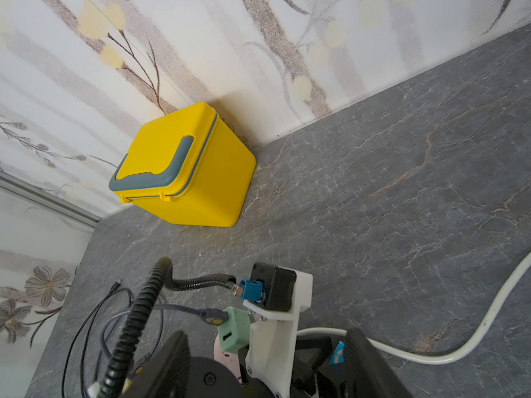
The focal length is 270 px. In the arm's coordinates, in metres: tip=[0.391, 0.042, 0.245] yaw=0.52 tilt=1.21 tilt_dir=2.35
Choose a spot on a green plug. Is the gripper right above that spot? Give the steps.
Green plug: at (234, 329)
Going straight down, the gripper lands at: (406, 394)
Offset right in the image: about -0.147 m
Offset up in the image: about 0.055 m
Image right, in the arm's axes = (cos(yaw), sin(yaw)) = (cos(0.52), sin(0.52)) = (0.868, 0.497)
Image up, in the arm's axes = (-sin(yaw), cos(yaw)) = (-0.497, 0.868)
Move = offset right * image right + offset up * image up = -0.147 * (0.868, 0.497) + 0.055 * (-0.497, 0.868) = (-0.155, -0.025) m
Goal = tip + move = (0.391, 0.042) + (-0.155, -0.025) = (0.236, 0.017) m
Length of the move = sqrt((-0.155)^2 + (-0.025)^2) = 0.157 m
Lined up (within 0.02 m)? 0.157 >= 0.02, so no
